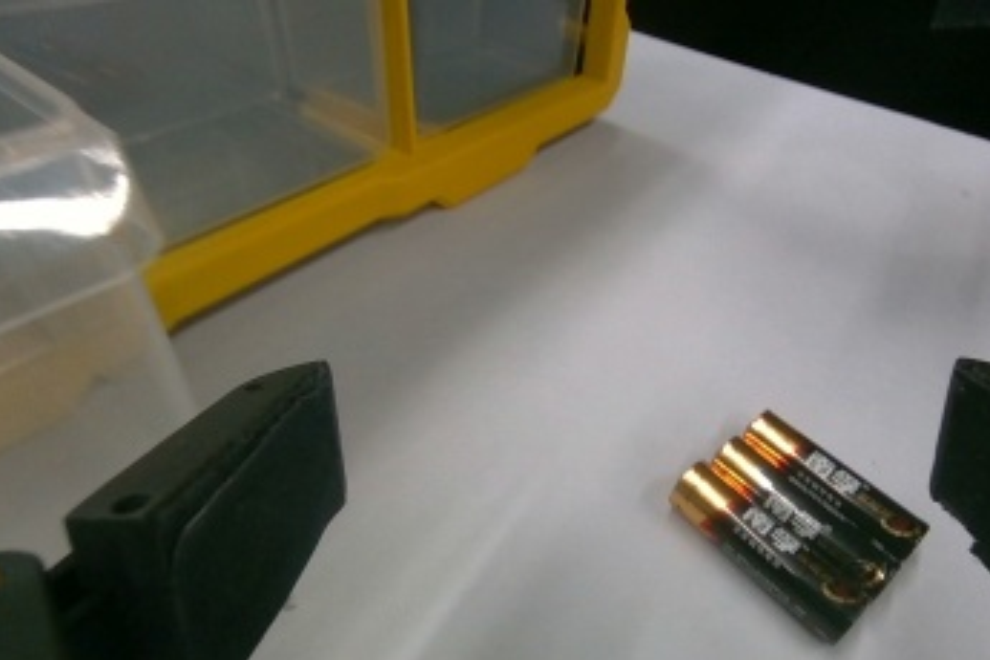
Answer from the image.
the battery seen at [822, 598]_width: 1.4 centimeters.
